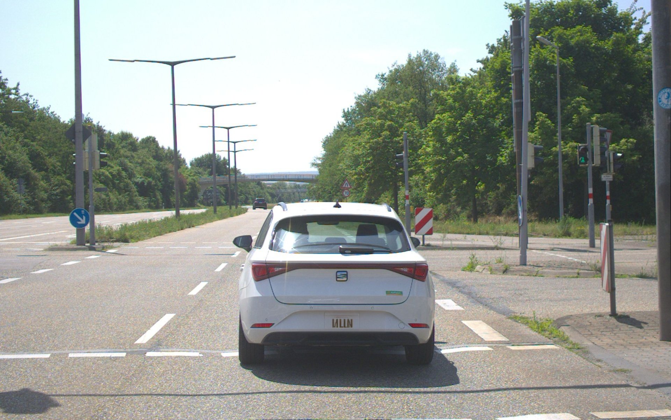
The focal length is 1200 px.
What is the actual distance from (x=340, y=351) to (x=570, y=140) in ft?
121

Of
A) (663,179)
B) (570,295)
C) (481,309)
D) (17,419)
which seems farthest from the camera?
(663,179)

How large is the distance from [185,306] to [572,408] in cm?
871

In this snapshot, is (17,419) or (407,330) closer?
(17,419)

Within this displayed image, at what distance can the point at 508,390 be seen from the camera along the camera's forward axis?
940 cm

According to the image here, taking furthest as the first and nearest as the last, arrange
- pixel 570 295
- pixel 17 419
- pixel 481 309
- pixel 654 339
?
pixel 570 295 > pixel 481 309 > pixel 654 339 > pixel 17 419

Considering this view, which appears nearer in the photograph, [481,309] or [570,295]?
[481,309]

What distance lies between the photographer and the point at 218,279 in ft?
70.6

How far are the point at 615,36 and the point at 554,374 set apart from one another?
49.5 m

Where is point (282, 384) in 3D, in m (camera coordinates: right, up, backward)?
(-0.41, -1.43, -9.63)

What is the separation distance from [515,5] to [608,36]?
6.51m

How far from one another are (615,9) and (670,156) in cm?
757

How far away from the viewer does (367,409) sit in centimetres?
869

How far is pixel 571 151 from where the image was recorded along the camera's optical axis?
45.2 meters

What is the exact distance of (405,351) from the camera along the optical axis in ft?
33.0

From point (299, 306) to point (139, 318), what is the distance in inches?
221

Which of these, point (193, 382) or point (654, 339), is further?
point (654, 339)

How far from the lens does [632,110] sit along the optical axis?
63.1 m

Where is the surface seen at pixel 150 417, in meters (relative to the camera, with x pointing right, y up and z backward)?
(-1.25, -1.44, -8.19)

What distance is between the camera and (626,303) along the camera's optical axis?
16428mm

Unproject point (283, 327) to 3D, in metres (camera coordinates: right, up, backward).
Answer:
(-0.40, -0.97, -9.59)

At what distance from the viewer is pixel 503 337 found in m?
12.7

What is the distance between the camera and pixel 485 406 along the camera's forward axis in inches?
347
